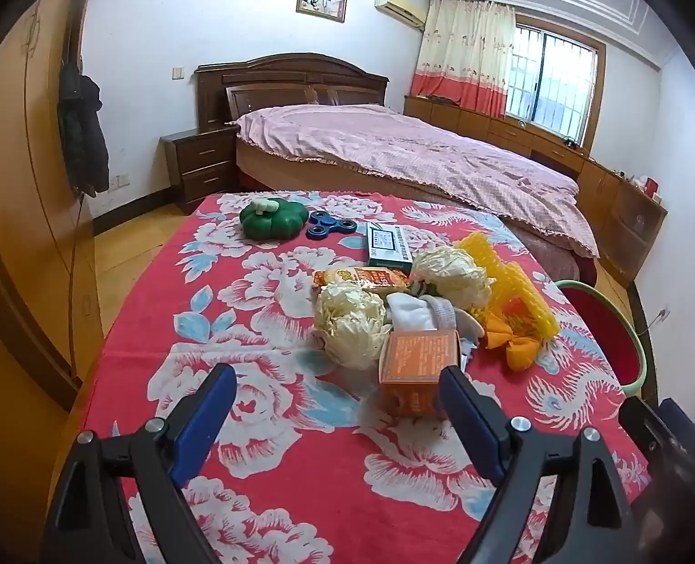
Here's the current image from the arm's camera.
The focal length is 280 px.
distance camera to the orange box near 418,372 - 16 cm
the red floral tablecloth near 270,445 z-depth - 16 cm
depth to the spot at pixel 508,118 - 250 cm
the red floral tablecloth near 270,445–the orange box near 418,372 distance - 11 cm
